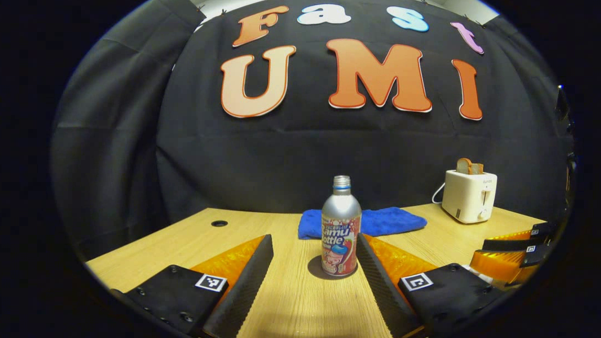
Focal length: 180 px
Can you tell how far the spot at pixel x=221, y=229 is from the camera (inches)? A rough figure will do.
17 in
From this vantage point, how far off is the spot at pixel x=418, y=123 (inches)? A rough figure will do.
19 in
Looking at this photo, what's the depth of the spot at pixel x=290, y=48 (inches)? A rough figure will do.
19 in
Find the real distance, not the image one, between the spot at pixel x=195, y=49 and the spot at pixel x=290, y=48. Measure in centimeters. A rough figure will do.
52 cm
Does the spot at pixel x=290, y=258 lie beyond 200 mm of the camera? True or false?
true
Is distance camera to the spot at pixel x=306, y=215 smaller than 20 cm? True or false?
false
